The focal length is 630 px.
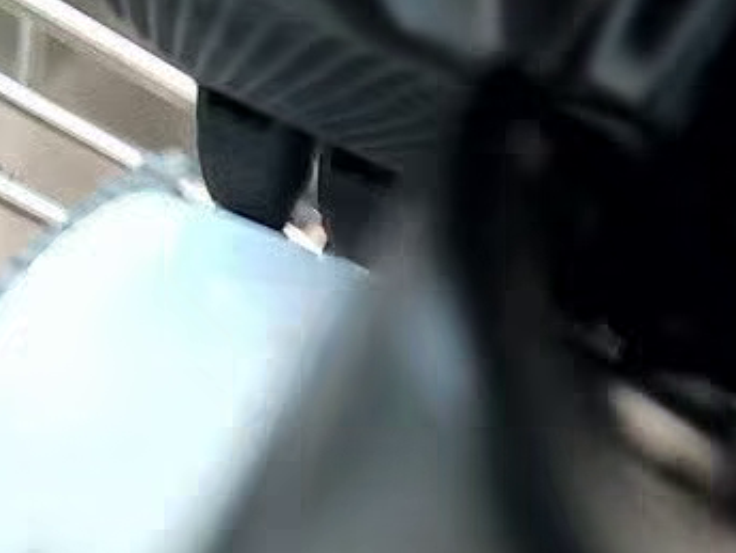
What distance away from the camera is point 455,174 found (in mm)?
74

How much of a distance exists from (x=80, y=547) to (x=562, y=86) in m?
0.079

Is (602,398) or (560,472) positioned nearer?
(560,472)

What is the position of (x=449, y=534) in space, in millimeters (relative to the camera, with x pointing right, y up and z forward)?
(5, -16, 38)

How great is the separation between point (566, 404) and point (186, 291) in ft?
0.246

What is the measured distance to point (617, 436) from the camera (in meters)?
0.074

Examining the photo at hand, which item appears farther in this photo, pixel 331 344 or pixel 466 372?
pixel 331 344

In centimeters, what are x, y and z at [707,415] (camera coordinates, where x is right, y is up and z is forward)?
(4.3, -1.8, 7.6)

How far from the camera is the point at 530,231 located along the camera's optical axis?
7.5 centimetres

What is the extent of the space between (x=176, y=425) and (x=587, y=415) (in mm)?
55

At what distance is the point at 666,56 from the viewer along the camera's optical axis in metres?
0.059

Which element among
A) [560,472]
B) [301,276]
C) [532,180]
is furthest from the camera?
[301,276]

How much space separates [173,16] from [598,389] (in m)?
0.066

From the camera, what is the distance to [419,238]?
7.4 cm

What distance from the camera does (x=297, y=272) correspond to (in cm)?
10.3

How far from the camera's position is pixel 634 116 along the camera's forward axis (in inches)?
2.56

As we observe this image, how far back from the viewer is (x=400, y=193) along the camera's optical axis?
0.214 ft

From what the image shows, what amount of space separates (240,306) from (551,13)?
61 millimetres

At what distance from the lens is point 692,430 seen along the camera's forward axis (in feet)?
0.246

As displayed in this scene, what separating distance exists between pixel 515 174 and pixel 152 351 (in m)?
0.057

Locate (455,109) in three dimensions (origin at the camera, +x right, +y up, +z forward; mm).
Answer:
(10, 19, 72)

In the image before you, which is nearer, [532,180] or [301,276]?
[532,180]

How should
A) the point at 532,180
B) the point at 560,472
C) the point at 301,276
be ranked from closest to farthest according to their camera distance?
the point at 560,472, the point at 532,180, the point at 301,276
